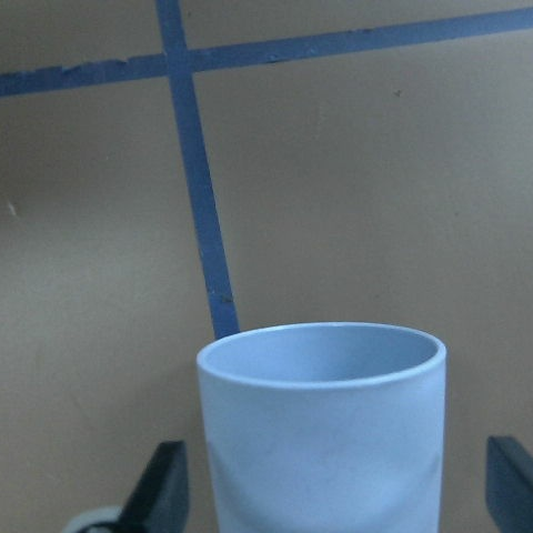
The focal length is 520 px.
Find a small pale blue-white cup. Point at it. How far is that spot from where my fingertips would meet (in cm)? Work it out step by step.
Where the fingertips would meet: pixel (333, 453), depth ≈ 16.0 cm
Small pale blue-white cup: pixel (323, 413), depth ≈ 13.6 cm
Forward = object depth − fingertip depth = 13.6 − 16.0 = -2.4 cm
Right of the fingertips ≈ -0.5 cm
Down from the fingertips ≈ -1.9 cm
Total distance = √(forward² + right² + down²) = √((-2.4)² + (-0.5)² + (-1.9)²) = 3.1 cm
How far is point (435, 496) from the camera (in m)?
0.163
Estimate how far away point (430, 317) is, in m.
0.220
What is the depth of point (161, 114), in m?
0.215
